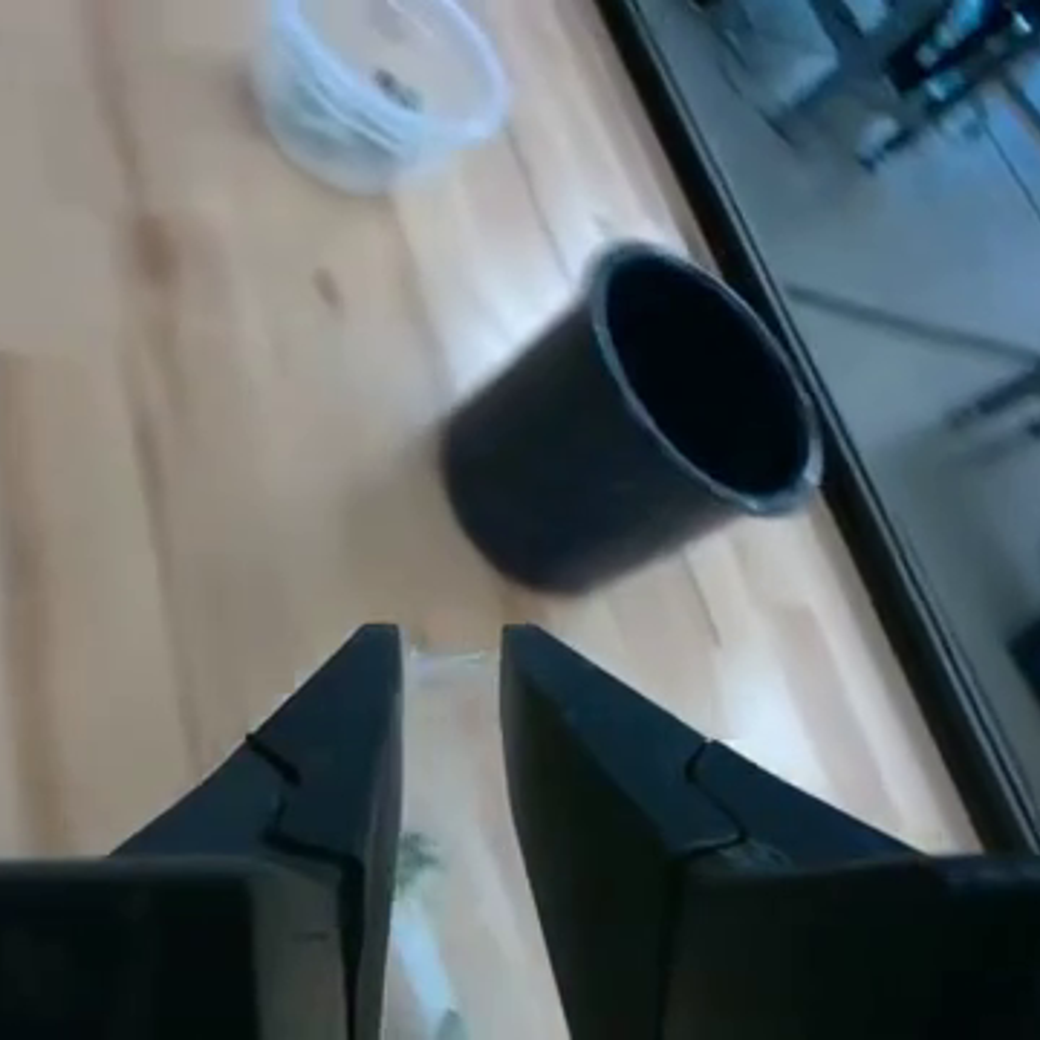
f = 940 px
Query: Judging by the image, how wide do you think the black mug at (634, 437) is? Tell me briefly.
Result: roughly 8.1 cm
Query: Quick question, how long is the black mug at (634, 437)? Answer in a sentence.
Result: It measures roughly 12.4 cm.
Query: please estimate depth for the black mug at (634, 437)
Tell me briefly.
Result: Around 27.0 cm.
